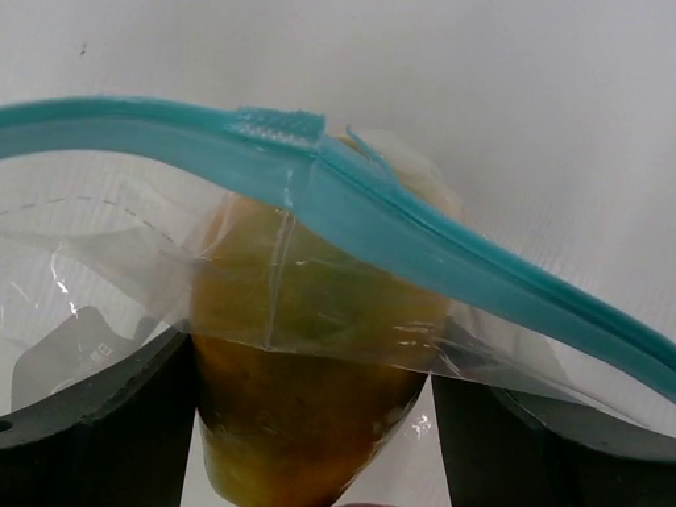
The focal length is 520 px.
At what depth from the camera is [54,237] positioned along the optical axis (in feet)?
0.747

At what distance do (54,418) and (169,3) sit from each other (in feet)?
0.640

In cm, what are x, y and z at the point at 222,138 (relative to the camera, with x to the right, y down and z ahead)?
(-5.0, -4.9, 22.3)

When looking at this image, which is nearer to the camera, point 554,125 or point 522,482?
point 522,482

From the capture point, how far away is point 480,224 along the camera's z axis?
8.61 inches

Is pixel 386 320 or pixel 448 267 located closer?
pixel 386 320

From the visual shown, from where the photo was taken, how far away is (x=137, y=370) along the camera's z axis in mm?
100

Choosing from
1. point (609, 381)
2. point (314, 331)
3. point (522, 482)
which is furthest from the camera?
point (609, 381)

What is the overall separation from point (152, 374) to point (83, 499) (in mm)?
31

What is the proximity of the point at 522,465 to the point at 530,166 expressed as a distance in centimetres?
16.1

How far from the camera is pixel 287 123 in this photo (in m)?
0.219

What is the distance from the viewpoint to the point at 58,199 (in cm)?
22.9

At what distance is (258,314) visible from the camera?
0.105 meters

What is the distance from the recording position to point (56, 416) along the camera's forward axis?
3.05 inches

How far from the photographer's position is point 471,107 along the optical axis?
0.215 m

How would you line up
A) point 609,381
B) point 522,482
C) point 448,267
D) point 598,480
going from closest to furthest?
point 598,480 < point 522,482 < point 448,267 < point 609,381

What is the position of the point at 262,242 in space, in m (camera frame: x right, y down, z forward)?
(-0.016, -0.002, 0.109)

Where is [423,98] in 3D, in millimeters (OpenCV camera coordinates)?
(36, -65, 216)

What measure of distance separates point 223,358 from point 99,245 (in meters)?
0.146

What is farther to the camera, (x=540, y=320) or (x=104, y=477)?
(x=540, y=320)

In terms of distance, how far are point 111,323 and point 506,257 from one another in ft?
0.569

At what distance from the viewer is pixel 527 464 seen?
0.254ft

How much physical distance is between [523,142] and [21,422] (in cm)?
20.0
